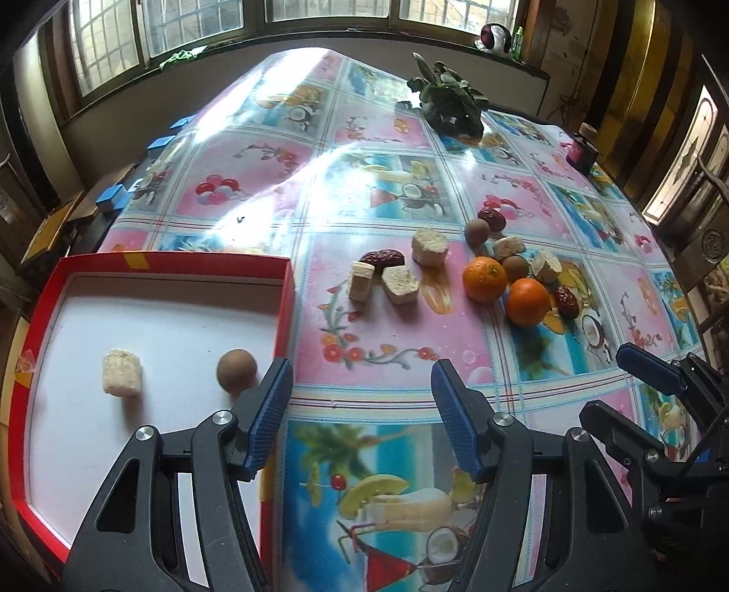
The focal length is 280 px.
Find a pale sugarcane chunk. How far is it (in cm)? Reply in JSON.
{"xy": [401, 286], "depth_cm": 18.6}
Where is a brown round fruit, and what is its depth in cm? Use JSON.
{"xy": [236, 366], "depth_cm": 14.2}
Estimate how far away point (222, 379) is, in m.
0.140
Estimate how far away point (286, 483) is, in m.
0.127
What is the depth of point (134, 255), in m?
0.166
